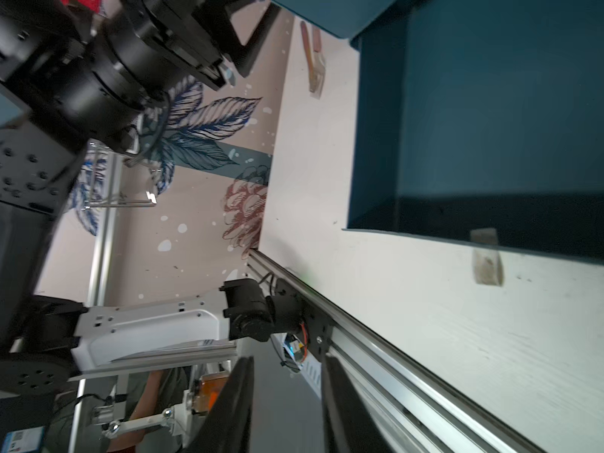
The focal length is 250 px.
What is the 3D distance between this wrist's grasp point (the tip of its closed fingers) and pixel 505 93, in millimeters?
215

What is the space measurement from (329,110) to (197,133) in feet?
1.201

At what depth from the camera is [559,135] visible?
0.175 m

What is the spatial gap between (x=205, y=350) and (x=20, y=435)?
0.444 meters

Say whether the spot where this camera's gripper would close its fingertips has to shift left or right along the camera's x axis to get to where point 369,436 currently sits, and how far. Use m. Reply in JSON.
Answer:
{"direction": "right", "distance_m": 0.022}

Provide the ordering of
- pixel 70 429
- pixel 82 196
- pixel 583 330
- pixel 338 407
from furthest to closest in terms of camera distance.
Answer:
pixel 70 429
pixel 82 196
pixel 583 330
pixel 338 407

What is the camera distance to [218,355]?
69.5 cm

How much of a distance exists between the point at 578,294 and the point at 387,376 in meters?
0.198

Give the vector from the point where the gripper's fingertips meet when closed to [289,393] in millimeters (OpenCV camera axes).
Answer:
(-18, 242, 384)

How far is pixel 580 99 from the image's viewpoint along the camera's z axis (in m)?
0.164

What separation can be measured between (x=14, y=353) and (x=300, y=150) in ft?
1.694

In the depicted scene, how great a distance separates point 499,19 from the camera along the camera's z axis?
0.181 meters

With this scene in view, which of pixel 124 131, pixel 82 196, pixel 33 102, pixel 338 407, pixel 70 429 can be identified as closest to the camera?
pixel 338 407

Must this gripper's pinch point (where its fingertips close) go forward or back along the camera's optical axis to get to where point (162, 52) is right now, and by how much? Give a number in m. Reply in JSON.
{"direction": "forward", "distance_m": 0.080}

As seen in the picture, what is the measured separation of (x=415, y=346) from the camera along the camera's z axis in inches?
11.64

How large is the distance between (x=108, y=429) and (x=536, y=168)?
3.524 feet

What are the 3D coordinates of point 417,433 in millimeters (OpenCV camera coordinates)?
(121, 205, 281)

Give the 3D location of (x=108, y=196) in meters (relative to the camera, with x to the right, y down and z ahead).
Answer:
(-0.445, -0.065, 0.549)

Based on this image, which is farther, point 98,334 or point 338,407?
point 98,334

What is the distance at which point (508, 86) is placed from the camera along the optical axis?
18.1 cm

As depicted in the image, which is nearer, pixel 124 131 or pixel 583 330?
pixel 583 330

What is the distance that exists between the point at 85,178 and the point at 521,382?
0.762 m

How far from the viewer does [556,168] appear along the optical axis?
0.185 meters

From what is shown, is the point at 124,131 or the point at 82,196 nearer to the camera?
the point at 124,131

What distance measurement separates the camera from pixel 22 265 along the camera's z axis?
8.64 inches

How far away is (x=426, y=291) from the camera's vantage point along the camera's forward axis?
29.1 centimetres

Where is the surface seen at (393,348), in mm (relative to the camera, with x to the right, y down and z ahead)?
(110, 139, 321)
